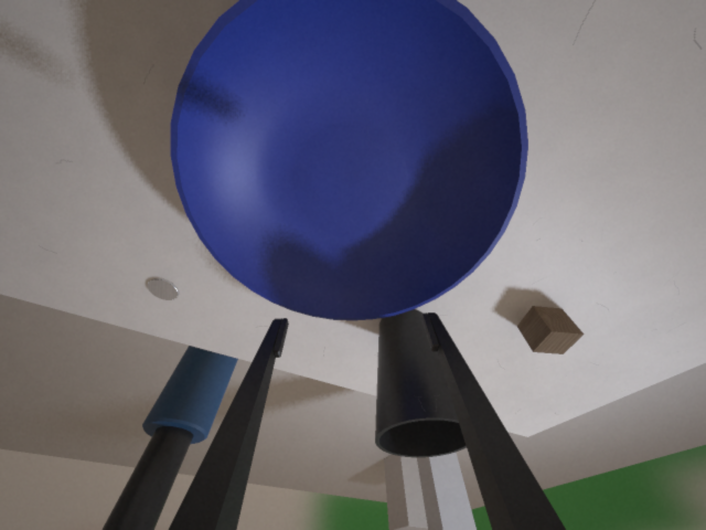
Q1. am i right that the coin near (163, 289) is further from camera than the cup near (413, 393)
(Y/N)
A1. Y

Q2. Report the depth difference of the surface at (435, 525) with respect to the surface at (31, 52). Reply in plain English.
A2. Something like 98.3 cm.

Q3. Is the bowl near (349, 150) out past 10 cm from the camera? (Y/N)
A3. Y

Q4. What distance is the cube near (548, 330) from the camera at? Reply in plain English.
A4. That's 22.6 cm.

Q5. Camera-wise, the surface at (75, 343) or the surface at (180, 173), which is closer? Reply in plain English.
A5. The surface at (180, 173) is the nearer one.

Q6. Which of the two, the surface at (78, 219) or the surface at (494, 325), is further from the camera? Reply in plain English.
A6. The surface at (494, 325) is the more distant one.

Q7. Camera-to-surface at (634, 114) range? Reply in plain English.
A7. Close to 15.1 cm.

